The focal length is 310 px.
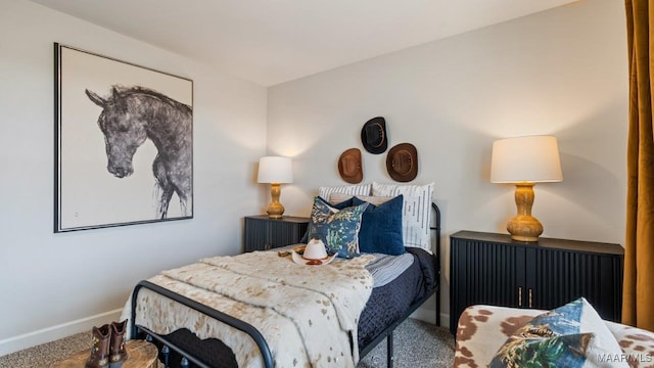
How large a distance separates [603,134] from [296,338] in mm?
2436

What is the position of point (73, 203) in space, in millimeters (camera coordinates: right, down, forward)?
(-2019, 158, 2477)

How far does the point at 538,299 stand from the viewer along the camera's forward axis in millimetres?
2049

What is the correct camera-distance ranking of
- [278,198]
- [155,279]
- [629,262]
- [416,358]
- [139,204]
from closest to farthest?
[629,262]
[155,279]
[416,358]
[139,204]
[278,198]

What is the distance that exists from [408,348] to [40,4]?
3.74 m

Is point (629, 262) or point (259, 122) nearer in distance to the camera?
point (629, 262)

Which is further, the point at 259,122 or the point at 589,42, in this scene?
the point at 259,122

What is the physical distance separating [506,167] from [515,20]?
1233 millimetres

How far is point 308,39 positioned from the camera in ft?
9.17

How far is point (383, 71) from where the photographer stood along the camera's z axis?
3.12m

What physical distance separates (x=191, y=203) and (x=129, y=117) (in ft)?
3.33

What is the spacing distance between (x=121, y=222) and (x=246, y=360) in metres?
2.22

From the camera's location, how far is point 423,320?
2822 millimetres

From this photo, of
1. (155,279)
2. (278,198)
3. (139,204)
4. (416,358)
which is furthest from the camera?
(278,198)

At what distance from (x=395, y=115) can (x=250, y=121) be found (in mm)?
1875

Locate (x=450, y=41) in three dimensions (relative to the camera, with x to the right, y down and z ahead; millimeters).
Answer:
(1088, -1260, 2752)

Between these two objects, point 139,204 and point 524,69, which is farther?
point 139,204

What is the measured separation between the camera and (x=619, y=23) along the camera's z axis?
6.93 ft

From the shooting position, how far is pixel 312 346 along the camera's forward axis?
1301 mm

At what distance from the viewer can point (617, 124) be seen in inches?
83.4

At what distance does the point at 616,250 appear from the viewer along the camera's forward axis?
1.91m

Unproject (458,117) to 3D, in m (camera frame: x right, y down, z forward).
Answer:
(1.15, -0.58, 2.72)

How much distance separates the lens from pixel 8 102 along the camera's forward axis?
2199 mm
